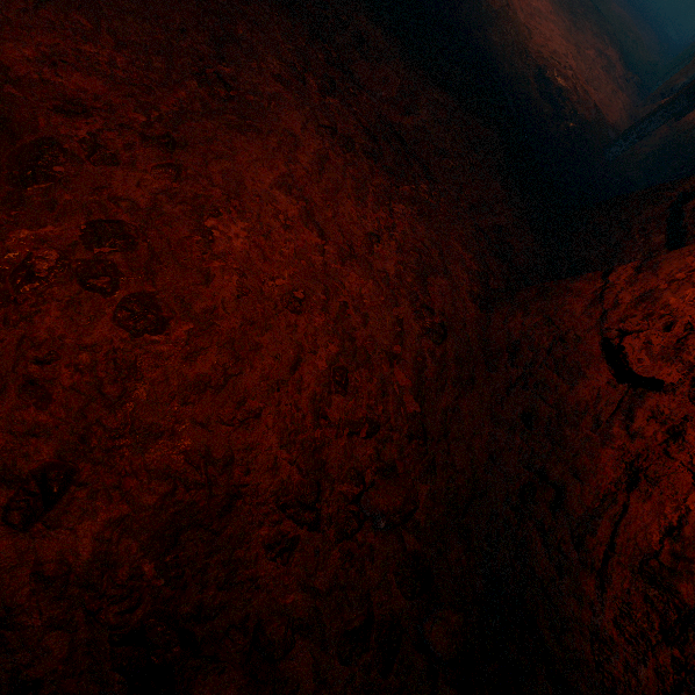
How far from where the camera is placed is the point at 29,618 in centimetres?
118

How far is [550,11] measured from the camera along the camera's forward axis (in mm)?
7575

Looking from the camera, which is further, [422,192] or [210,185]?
[422,192]

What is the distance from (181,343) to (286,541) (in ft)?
3.31

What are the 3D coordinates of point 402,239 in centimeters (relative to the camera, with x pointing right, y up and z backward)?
(41, 82, -283)

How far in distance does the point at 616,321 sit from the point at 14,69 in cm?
348

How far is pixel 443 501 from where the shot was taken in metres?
2.21

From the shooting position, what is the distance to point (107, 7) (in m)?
2.26

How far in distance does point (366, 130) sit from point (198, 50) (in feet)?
4.39

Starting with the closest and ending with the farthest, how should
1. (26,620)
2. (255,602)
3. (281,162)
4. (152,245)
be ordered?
(26,620) → (255,602) → (152,245) → (281,162)

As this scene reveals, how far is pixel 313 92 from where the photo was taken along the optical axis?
2.94 m

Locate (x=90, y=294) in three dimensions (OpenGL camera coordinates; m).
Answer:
(-1.09, 0.22, -1.55)

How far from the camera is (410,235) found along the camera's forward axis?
113 inches

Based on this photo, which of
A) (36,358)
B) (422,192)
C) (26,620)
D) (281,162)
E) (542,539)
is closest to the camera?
(26,620)

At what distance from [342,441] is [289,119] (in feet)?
7.53

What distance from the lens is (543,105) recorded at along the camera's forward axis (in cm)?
560

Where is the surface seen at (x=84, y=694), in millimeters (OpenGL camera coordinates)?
(-866, -1138, -1210)

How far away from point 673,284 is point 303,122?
2.60 m

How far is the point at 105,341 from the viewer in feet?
4.94

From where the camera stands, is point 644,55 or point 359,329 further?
point 644,55

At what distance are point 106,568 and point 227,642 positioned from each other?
542 mm

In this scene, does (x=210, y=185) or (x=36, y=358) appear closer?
(x=36, y=358)

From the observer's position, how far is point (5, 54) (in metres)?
1.81
